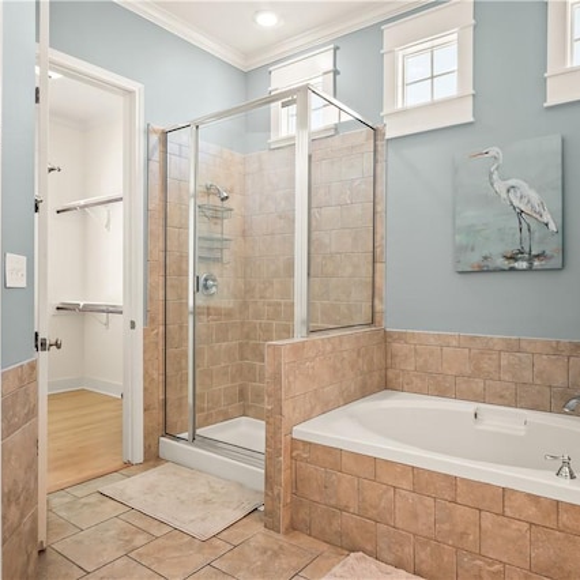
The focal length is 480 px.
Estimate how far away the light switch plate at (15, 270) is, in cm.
160.4
